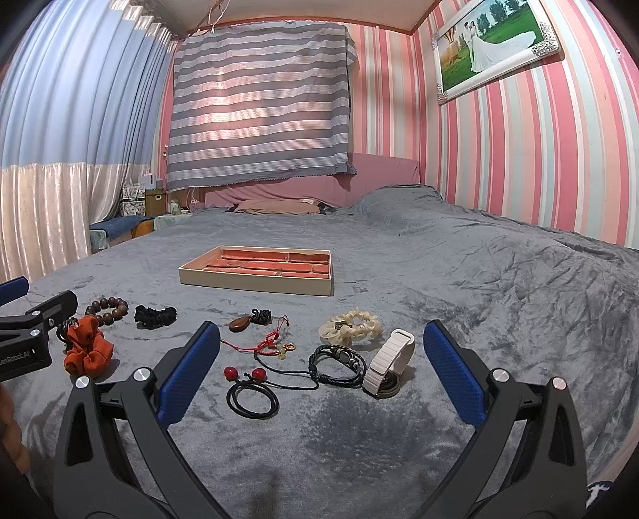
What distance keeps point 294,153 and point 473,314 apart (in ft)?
6.46

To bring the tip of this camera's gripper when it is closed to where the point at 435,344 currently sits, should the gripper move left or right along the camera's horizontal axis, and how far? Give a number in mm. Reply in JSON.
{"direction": "right", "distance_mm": 52}

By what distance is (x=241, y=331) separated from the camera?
0.33m

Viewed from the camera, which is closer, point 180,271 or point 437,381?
point 437,381

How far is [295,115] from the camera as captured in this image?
1.92 metres

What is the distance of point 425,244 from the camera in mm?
789

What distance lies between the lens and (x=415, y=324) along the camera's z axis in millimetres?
377

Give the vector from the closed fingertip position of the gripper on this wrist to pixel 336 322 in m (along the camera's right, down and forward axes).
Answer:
(0.025, 0.062, 0.218)

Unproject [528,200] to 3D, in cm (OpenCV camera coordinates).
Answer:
(106.7, -27.3, 90.0)

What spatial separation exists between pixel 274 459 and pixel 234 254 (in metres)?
0.62

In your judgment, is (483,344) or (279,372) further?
(483,344)

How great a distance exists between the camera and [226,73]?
69.17 inches

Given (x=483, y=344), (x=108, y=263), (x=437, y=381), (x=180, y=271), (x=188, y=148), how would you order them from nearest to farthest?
(x=437, y=381), (x=483, y=344), (x=180, y=271), (x=108, y=263), (x=188, y=148)

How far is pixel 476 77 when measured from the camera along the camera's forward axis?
107.1 centimetres

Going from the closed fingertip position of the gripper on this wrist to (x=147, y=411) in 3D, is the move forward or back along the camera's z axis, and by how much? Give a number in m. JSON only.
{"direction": "back", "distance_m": 0.083}

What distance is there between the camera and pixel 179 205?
2109 mm

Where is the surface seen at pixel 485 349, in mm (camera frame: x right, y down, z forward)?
(242, 138, 280)

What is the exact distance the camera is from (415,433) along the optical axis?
0.17m

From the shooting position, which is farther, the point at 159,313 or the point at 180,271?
the point at 180,271

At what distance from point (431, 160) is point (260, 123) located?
61.19 inches

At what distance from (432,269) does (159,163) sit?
2.65m

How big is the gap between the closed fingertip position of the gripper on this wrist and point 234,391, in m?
0.16

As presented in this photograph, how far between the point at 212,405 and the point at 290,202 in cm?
190.4

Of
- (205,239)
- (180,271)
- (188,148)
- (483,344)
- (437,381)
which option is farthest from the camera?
(188,148)

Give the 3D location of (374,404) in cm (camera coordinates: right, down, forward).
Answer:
(5.8, 15.8, 22.0)

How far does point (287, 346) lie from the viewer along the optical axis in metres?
0.31

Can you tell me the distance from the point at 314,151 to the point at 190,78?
1.52 m
